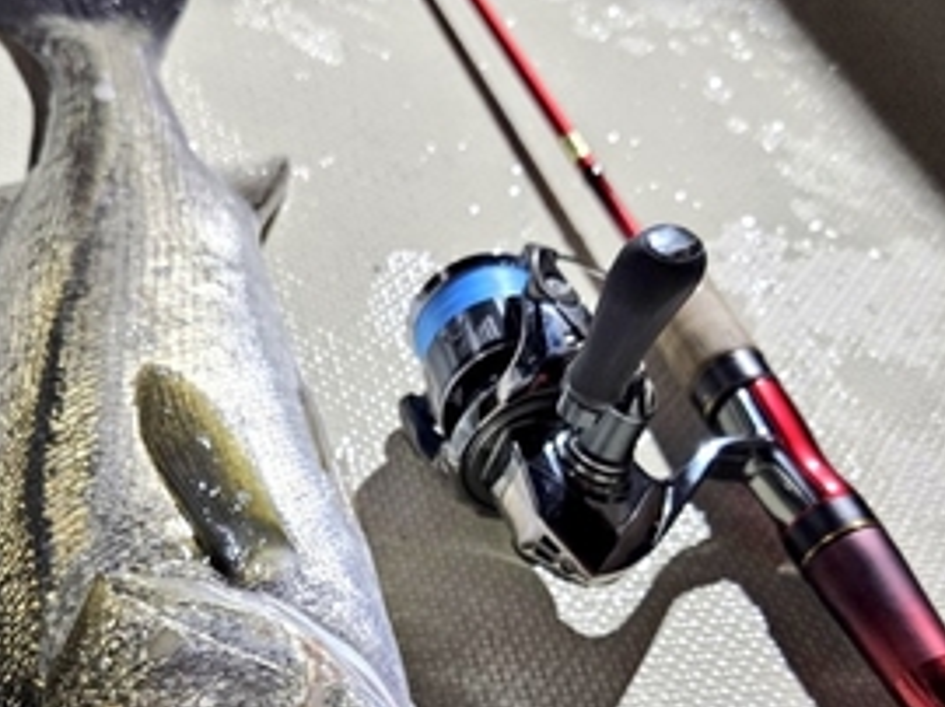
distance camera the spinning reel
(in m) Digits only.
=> 0.680
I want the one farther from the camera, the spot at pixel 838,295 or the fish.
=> spot at pixel 838,295
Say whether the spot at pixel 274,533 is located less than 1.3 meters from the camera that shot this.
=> yes
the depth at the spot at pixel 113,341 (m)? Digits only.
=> 0.664
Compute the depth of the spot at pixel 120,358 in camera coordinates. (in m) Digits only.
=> 0.658
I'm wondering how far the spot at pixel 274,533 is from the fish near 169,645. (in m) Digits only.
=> 0.065
